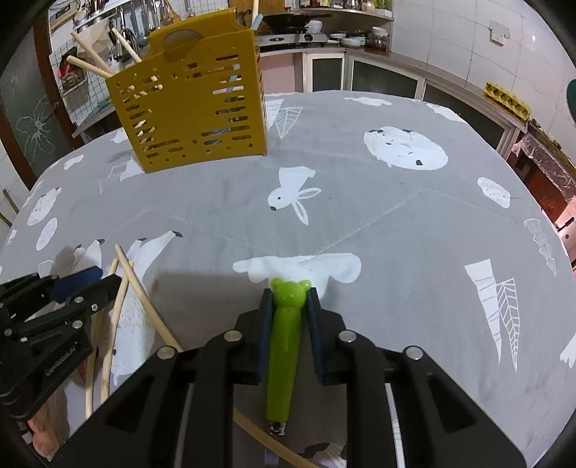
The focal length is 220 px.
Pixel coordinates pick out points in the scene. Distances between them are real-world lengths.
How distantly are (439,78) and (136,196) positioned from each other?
119.0 centimetres

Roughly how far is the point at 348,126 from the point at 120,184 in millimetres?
288

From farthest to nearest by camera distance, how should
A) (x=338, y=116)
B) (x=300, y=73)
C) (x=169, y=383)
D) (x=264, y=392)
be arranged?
(x=300, y=73) → (x=338, y=116) → (x=264, y=392) → (x=169, y=383)

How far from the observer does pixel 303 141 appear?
8.82 inches

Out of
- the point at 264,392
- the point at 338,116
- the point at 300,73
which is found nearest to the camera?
the point at 264,392

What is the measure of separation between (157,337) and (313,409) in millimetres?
102

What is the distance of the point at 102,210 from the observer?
0.19 m

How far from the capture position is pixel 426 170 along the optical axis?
195 mm

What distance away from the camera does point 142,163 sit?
0.682ft

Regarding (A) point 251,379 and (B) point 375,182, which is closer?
(A) point 251,379

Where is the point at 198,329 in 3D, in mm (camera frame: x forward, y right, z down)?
(117, -54, 56)

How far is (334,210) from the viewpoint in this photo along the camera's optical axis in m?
0.17

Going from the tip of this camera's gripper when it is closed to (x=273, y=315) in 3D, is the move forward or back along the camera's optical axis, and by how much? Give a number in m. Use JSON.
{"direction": "back", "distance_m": 0.021}

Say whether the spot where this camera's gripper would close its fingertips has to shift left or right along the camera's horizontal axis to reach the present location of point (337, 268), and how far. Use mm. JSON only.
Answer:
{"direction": "right", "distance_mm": 29}

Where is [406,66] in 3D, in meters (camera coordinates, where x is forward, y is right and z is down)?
(0.747, 0.590, -0.855)

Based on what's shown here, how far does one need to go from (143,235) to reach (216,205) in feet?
0.23

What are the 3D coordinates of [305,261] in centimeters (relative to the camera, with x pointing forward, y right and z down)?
(14.1, 1.1, 1.6)

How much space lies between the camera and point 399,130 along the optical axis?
0.24 metres

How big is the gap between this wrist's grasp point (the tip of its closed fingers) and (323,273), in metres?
0.03

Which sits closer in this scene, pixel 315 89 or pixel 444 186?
pixel 444 186

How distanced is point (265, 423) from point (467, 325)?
13.9 cm

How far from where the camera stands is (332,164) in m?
0.20

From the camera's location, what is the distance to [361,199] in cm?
17.1

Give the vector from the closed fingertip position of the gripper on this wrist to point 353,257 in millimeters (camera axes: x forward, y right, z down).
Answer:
(12, 41, -22)

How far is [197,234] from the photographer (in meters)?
0.16

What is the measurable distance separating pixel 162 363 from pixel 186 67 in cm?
20.8

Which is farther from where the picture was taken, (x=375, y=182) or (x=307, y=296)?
(x=375, y=182)
